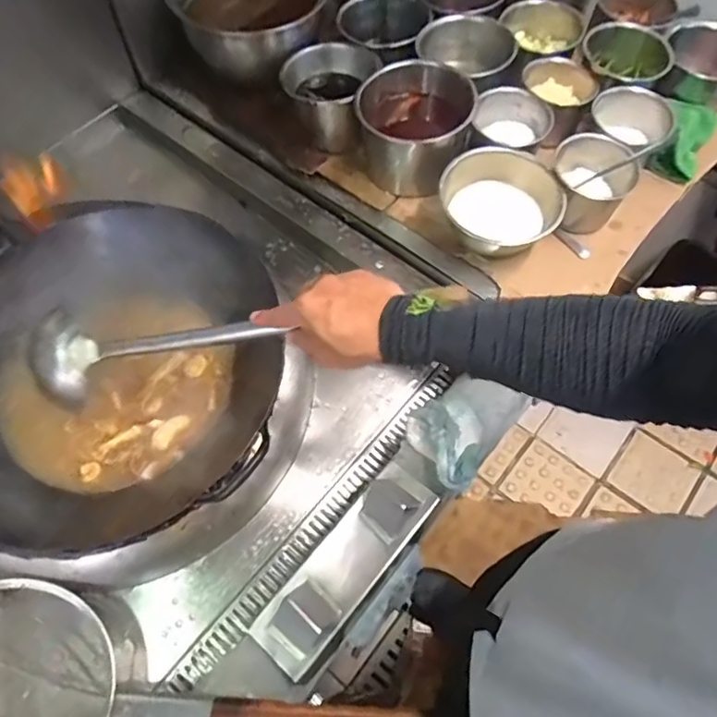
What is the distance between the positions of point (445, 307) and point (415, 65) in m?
0.517

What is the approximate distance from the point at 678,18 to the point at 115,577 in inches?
43.88

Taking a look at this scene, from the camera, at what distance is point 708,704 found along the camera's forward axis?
0.219 meters

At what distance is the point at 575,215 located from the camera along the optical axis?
30.48 inches

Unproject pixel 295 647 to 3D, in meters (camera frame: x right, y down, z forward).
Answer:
(-0.068, 0.308, 0.578)

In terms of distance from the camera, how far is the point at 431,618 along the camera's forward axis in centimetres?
128.4

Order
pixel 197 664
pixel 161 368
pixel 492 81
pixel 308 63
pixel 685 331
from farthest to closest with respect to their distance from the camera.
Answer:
pixel 308 63, pixel 492 81, pixel 161 368, pixel 197 664, pixel 685 331

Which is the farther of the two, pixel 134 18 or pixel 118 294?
pixel 134 18

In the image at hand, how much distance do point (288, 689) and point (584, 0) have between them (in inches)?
45.36

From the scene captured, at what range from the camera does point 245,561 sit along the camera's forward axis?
0.699m

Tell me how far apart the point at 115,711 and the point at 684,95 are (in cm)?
111.8

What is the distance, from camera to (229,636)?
0.659 metres

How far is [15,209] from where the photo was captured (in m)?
0.709

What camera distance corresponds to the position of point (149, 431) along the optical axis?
67.3 centimetres

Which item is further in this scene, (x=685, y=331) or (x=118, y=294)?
(x=118, y=294)

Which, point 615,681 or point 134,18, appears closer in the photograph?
point 615,681

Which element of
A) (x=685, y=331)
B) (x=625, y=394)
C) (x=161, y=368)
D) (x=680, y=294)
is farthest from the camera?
(x=680, y=294)

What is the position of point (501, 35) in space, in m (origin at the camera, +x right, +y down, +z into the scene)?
(0.223, -0.504, 0.846)

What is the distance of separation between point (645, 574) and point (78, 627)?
2.021 ft

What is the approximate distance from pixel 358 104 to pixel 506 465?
3.370ft

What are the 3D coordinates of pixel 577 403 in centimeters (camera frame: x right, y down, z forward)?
(17.9, 3.7, 44.3)

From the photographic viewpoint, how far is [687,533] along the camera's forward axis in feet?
0.926

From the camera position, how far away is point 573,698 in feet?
1.011
